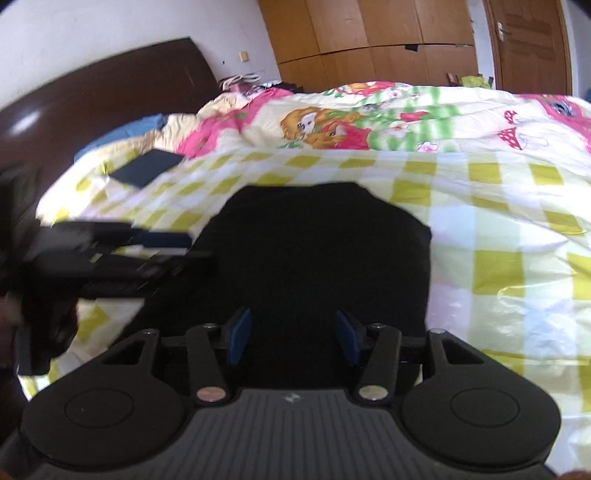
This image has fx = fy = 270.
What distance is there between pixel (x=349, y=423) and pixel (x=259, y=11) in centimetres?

Taking depth into account, pixel (x=349, y=423) and pixel (x=259, y=11) are 258.6 cm apart.

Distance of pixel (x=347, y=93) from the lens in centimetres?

From where the picture was taken, pixel (x=347, y=93) is about 87.3 cm away.

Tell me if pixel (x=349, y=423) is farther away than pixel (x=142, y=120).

no

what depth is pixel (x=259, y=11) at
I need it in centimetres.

The z-distance from the camera to pixel (x=259, y=11) is 165.8 cm.

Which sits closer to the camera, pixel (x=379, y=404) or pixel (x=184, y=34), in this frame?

Looking at pixel (x=379, y=404) and pixel (x=184, y=34), the camera sits closer to pixel (x=379, y=404).

